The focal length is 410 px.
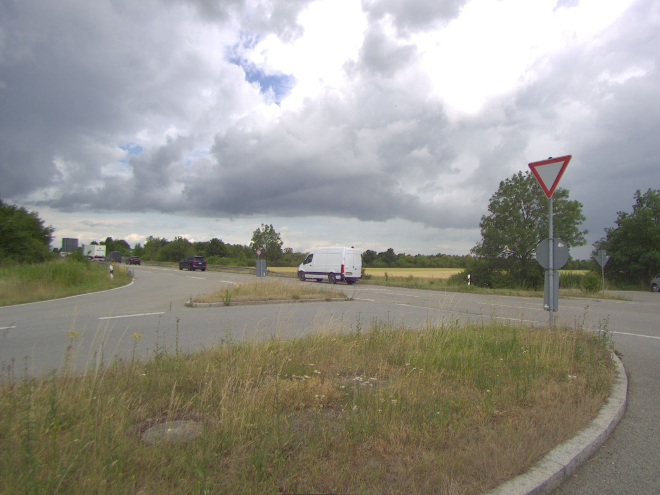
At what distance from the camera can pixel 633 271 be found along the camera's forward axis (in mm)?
39735

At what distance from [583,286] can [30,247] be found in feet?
133

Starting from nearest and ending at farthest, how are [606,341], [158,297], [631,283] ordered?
[606,341]
[158,297]
[631,283]

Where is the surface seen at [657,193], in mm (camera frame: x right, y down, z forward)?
(30755, -4840, 39002)

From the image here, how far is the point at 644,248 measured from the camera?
36559 millimetres

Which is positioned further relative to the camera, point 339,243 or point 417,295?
point 339,243

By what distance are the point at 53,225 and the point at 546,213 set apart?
1624 inches

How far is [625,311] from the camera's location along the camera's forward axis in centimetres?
1364

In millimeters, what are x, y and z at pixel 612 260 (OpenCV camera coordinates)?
(25852, 1125, 37868)

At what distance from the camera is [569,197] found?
2975 cm

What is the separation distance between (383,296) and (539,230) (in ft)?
64.4

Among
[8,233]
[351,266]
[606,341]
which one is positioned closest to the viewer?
[606,341]

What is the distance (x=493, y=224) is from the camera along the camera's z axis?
3190 cm

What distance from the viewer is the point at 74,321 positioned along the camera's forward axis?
8550mm

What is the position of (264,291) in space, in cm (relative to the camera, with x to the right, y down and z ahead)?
(-222, 143, 1352)

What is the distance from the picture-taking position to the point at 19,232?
31.8 meters

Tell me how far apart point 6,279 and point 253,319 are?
13459mm

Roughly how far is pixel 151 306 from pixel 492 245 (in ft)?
83.7

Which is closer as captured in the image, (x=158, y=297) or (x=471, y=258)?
(x=158, y=297)

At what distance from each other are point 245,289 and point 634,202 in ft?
135

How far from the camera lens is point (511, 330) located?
7.17 metres

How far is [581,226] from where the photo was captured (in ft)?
95.4

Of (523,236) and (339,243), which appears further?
(523,236)
